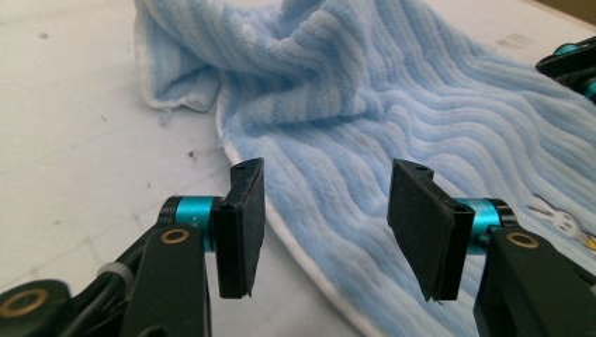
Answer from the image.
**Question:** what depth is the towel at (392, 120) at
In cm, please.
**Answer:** 19.0 cm

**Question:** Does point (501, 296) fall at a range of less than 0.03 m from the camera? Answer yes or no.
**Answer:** No

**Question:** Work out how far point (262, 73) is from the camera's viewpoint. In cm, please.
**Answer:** 17.7 cm

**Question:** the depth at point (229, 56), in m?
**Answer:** 0.176 m

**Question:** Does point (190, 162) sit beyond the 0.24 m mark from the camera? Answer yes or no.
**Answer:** No

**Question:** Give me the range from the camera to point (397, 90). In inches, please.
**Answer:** 8.2 in

